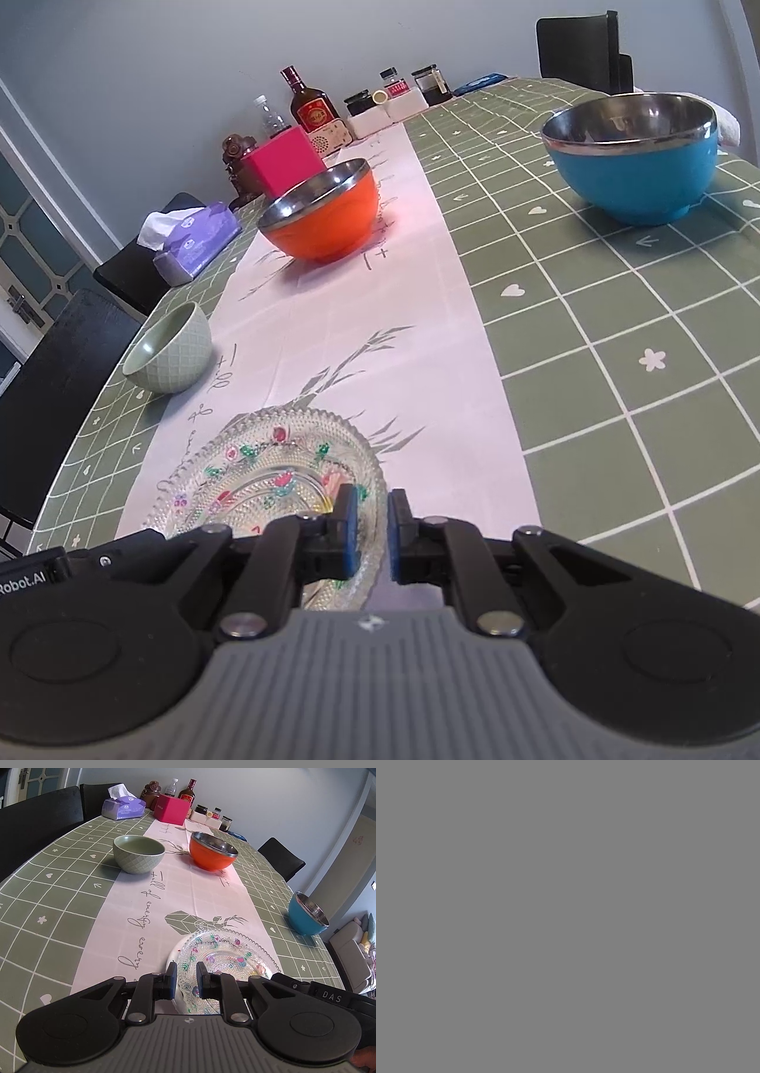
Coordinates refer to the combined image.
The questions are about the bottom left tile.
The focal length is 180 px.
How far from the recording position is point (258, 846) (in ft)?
3.686

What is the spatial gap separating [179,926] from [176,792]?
1.017 meters

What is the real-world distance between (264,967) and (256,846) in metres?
1.175

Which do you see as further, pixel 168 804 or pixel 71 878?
pixel 168 804

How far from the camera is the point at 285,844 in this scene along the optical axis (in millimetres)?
1099

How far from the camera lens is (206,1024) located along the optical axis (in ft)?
0.187

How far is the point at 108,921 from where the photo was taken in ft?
0.695

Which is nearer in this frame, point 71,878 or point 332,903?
point 71,878

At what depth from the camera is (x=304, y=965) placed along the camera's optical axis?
29.9 centimetres

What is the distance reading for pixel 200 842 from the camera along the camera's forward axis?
36.8 centimetres

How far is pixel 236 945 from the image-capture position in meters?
0.227

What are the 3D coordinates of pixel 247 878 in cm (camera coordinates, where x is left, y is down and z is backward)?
(-18.2, -14.1, -50.4)

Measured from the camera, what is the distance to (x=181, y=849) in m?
0.471

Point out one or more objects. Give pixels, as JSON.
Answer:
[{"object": "white plate", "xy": [173, 958]}, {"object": "green bowl", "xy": [138, 853]}, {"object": "glass plate", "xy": [225, 956]}]

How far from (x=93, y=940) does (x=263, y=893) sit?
1.474 feet

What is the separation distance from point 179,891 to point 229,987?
254mm

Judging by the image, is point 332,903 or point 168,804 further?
point 332,903

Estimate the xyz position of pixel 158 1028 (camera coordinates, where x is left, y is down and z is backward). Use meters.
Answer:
(0.011, 0.037, -0.054)
